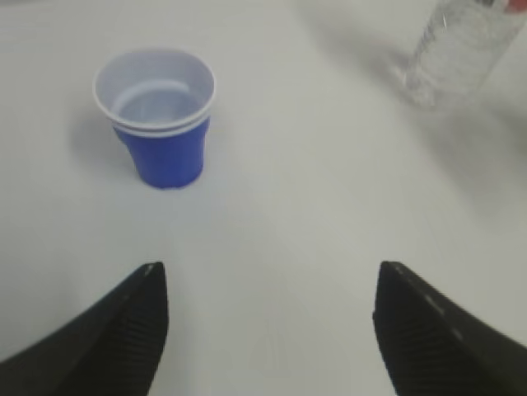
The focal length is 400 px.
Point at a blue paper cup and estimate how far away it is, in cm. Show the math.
Position in the image: (154, 94)
Edge pixels: (133, 52), (202, 167)
Apparent size = sqrt((202 - 133)^2 + (167 - 52)^2) = 134 px
Real size: about 9.0 cm
Depth = focal length * real size / apparent size = 400 * 9.0 / 134 = 26.9 cm
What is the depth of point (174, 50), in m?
0.265
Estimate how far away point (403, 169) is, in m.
0.333
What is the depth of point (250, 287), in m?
0.270
